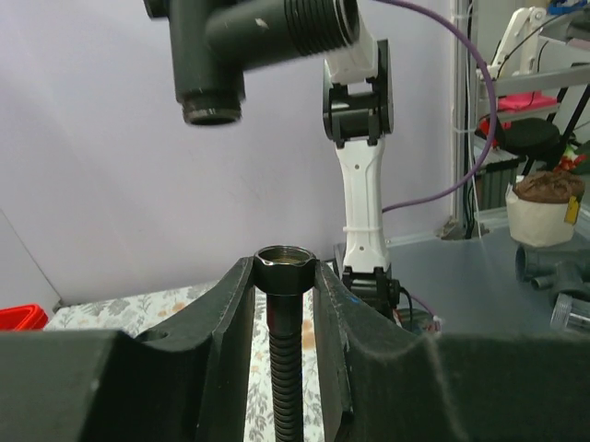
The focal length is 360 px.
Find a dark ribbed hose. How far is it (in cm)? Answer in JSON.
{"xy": [286, 349], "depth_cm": 14.7}
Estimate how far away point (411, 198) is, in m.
0.830
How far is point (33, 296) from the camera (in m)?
0.885
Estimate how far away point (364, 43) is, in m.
0.439
